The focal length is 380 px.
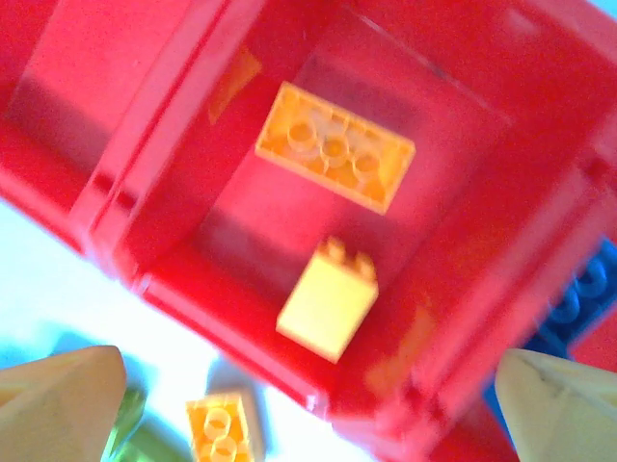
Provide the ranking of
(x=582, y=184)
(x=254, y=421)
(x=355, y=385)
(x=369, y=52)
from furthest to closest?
(x=254, y=421) > (x=369, y=52) > (x=355, y=385) > (x=582, y=184)

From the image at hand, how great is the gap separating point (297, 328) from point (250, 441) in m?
0.08

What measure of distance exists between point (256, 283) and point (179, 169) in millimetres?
87

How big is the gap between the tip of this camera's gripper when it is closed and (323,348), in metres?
0.08

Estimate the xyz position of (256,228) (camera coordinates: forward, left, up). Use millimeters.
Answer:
(197, 26, 1)

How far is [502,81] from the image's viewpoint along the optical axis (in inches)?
6.03

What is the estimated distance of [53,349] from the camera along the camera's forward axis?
22.1 cm

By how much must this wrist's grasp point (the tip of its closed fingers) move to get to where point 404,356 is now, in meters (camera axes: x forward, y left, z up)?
(0.039, -0.033, -0.011)

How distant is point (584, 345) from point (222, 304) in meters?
0.18

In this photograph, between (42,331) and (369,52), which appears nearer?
(369,52)

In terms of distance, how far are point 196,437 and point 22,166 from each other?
0.16m

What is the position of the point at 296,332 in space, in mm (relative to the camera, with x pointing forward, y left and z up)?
(170, 5, -46)

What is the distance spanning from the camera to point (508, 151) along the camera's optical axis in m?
0.17

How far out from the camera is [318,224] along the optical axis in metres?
0.20

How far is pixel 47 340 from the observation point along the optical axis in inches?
8.68

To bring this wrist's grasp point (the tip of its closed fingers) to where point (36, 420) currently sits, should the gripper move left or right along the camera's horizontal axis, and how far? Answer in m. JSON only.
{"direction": "left", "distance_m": 0.049}

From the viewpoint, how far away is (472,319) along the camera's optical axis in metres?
0.12

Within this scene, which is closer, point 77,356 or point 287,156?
point 77,356

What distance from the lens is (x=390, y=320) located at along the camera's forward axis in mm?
164

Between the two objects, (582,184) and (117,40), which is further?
(117,40)

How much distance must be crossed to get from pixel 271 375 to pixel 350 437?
0.04 metres

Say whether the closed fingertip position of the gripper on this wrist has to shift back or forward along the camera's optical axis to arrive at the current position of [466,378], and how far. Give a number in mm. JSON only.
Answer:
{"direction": "forward", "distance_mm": 26}

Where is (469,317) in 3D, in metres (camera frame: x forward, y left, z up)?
(0.120, -0.052, -0.027)

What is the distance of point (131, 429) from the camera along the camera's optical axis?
0.21 metres

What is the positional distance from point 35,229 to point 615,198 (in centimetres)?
26.4

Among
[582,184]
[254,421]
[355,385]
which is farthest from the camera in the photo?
[254,421]

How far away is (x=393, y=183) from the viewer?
0.548 ft
